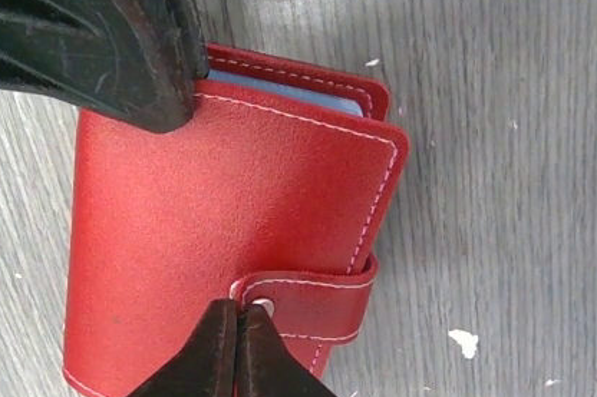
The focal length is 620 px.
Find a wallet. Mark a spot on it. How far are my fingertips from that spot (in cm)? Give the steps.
Where the fingertips would meet: at (234, 315), depth ≈ 14.9 cm
Wallet: at (230, 207), depth ≈ 14.5 cm
Forward = object depth - fingertip depth = 14.5 - 14.9 = -0.4 cm
Right of the fingertips ≈ -0.1 cm
Down from the fingertips ≈ -2.6 cm
Total distance = √(forward² + right² + down²) = √((-0.4)² + (-0.1)² + (-2.6)²) = 2.6 cm
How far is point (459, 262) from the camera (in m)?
0.17
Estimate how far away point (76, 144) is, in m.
0.16
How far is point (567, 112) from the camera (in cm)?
14.4
